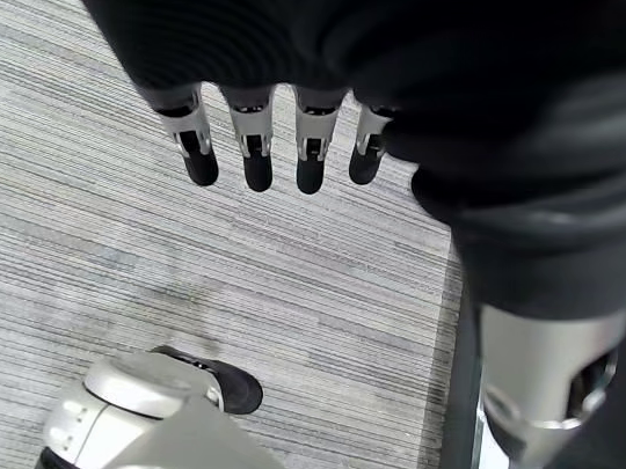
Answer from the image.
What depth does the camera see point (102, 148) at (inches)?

23.5 in

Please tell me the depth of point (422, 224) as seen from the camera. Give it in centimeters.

73.2 cm

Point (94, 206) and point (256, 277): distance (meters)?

0.275 m

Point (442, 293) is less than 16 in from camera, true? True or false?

False

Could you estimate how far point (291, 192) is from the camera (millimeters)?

671 mm

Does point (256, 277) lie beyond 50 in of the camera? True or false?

False

